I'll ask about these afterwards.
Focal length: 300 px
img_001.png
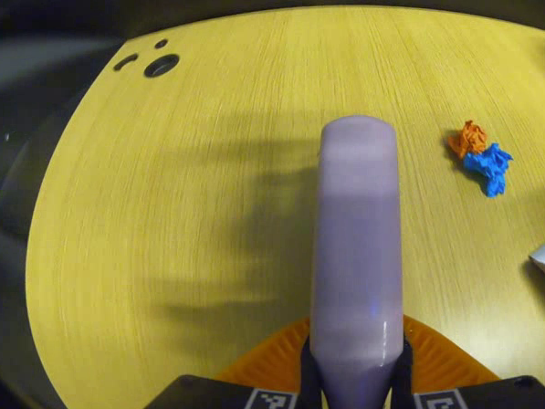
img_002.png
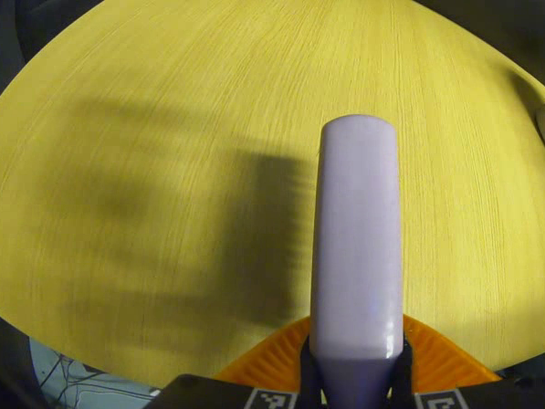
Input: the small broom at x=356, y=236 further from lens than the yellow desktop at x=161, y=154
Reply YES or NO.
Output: NO
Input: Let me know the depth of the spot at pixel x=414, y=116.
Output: Looks like 261 mm.
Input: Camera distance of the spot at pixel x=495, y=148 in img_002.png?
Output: Looks like 284 mm.
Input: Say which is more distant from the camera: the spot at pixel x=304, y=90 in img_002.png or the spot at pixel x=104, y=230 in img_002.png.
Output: The spot at pixel x=304, y=90 in img_002.png sits farther back.
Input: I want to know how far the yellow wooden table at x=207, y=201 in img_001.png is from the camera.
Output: It's 236 mm away.
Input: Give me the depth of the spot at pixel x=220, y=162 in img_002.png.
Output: I'd say 197 mm.
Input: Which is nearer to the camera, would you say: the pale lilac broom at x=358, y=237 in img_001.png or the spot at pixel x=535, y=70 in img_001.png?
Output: The pale lilac broom at x=358, y=237 in img_001.png sits closer.
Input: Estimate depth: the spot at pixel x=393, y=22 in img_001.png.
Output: About 309 mm.
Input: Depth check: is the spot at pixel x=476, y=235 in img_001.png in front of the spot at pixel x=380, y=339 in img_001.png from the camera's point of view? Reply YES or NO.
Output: NO
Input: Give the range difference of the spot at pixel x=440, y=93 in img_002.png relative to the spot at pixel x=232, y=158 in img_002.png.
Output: By about 91 mm.
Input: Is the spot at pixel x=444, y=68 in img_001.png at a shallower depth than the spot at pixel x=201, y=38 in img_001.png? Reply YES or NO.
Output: YES
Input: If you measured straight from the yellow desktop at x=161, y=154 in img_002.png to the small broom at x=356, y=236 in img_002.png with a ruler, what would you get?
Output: It's about 145 mm.
